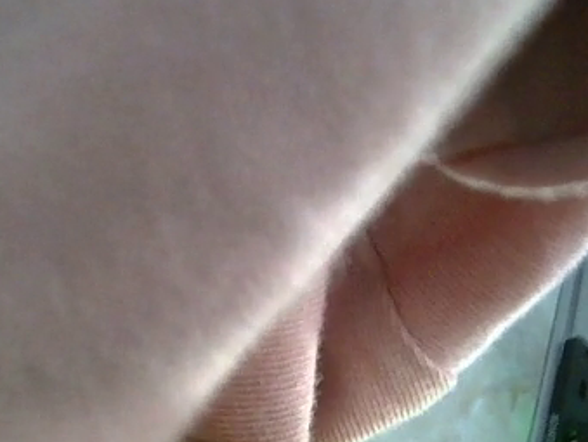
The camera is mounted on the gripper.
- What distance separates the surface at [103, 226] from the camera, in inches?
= 2.3
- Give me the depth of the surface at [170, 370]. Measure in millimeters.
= 60
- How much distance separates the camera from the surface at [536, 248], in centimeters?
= 9.3
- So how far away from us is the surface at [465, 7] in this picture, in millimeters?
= 59
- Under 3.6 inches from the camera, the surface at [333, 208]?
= yes
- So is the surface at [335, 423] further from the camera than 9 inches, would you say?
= no
